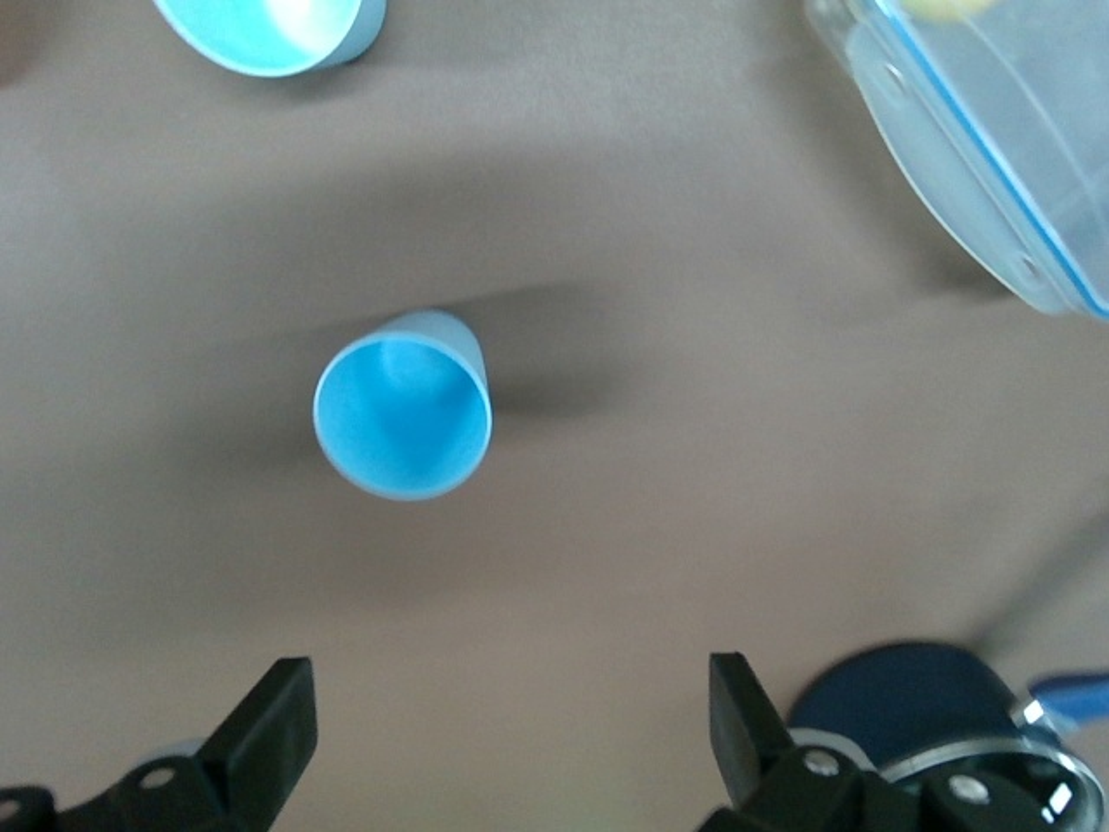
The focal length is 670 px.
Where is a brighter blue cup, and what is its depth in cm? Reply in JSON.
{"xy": [402, 415], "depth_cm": 36.1}
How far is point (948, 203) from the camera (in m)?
0.31
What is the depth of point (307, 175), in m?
0.33
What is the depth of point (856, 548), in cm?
41.8
